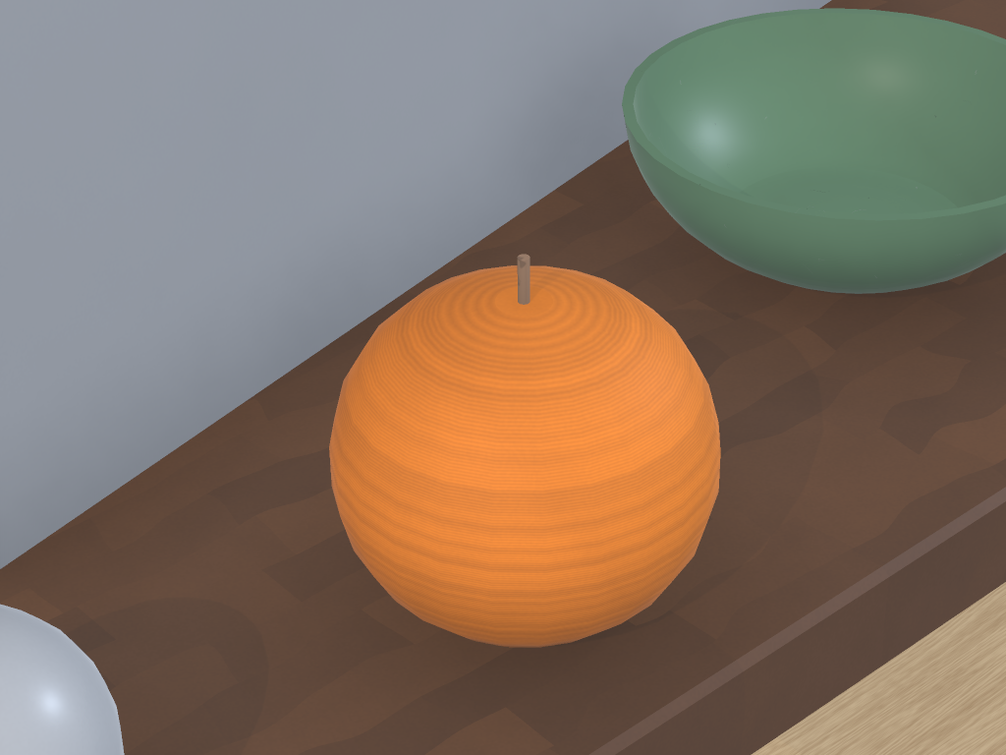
Q1. Please tell me the depth of point [283, 160] as seen from the camera. I need it in cm. Return JSON.
A1. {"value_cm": 55.0}

Q2. depth check: point [606, 375] beyond the bowl at [829, 145]? Return JSON.
A2. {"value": false}

Q3. Could you estimate how far point [1002, 101] is from the camera in cm? Return JSON.
A3. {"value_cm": 64.2}

Q4. Measure how far the bowl at [829, 145] and point [995, 703] are from each other. I need it in cm. Return JSON.
A4. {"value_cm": 117.6}

